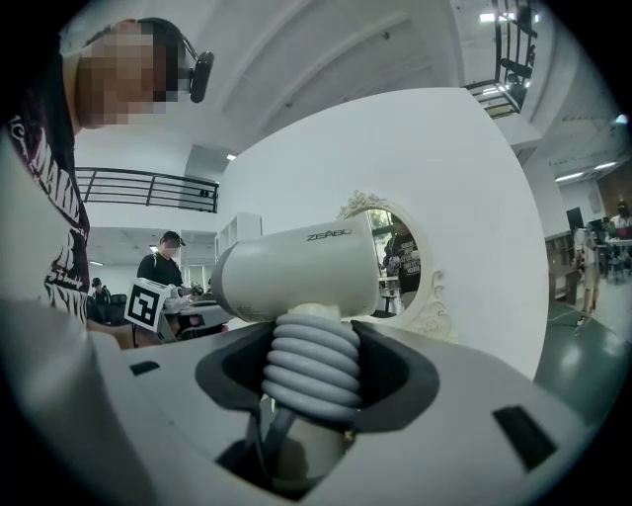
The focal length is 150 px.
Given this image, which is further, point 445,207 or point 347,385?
point 445,207

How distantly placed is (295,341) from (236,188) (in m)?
2.69

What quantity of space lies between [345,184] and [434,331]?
2.804 ft

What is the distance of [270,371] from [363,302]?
7.1 cm

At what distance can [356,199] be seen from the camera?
28.78 inches

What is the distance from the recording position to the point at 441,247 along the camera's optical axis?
0.50 m

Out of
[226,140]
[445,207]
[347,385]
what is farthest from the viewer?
[226,140]

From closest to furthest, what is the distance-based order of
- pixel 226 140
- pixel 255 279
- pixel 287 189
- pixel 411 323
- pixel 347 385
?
pixel 347 385 < pixel 255 279 < pixel 411 323 < pixel 287 189 < pixel 226 140

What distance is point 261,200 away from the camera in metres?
1.53

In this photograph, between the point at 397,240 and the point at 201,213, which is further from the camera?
the point at 201,213

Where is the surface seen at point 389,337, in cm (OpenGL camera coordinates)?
(4.2, -4.9, -7.2)

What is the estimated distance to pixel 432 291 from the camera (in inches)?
20.07

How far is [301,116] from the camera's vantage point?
3.87m

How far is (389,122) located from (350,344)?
101.7 centimetres

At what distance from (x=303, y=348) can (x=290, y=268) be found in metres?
0.05

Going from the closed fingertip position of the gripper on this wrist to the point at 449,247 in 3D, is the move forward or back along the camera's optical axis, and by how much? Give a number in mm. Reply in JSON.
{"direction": "forward", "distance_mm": 369}

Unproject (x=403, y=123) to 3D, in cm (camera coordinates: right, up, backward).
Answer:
(46.4, 67.5, -57.1)

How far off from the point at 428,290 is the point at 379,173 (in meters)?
0.59

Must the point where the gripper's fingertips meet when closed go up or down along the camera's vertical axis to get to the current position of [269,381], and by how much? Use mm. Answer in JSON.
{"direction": "down", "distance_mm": 22}

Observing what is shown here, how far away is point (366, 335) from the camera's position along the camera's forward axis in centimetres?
7.8

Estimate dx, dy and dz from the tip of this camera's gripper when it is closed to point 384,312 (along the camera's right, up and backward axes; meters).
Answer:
(0.351, -0.256, -0.563)

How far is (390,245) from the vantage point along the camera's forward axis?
660 mm

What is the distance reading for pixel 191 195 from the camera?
2.87 meters

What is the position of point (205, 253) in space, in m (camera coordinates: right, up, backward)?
(-3.175, -0.080, -3.737)

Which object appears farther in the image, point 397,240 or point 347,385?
point 397,240

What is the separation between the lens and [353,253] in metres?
0.09

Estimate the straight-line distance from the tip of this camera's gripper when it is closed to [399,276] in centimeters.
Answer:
66.2
